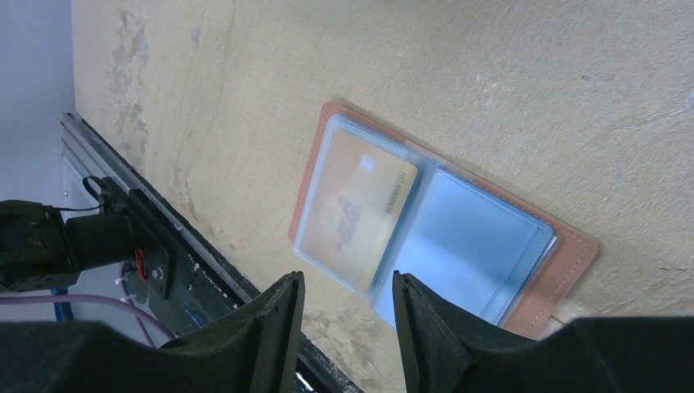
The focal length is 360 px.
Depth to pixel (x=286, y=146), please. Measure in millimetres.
About 256 millimetres.
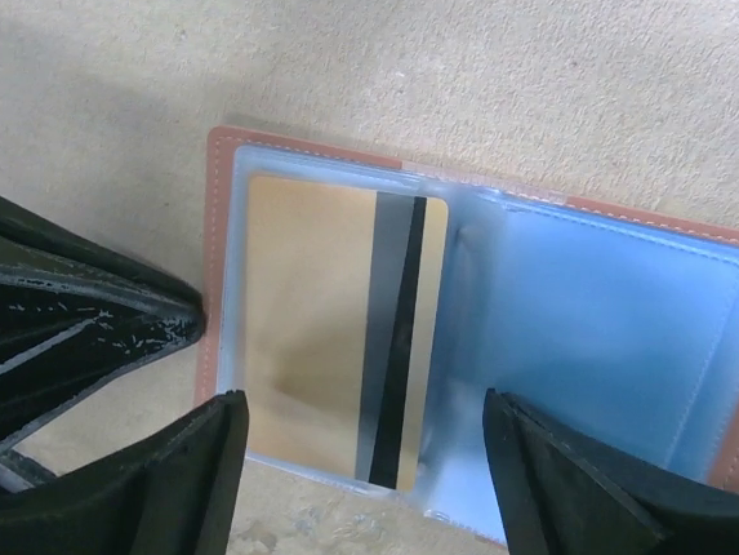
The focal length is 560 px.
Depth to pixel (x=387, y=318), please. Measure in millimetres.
About 152 millimetres.
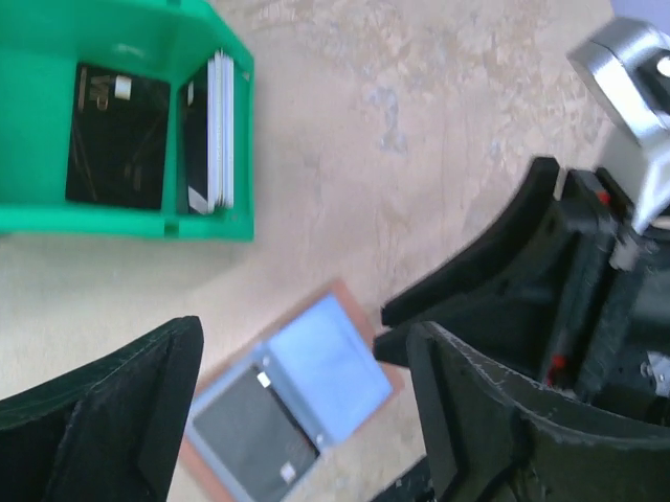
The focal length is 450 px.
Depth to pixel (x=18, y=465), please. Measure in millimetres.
About 59 millimetres.
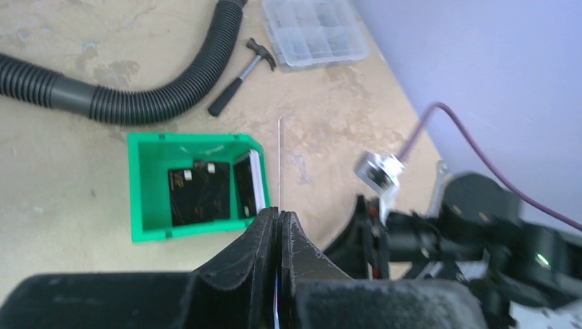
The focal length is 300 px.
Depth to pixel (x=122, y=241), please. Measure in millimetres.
About 360 millimetres.
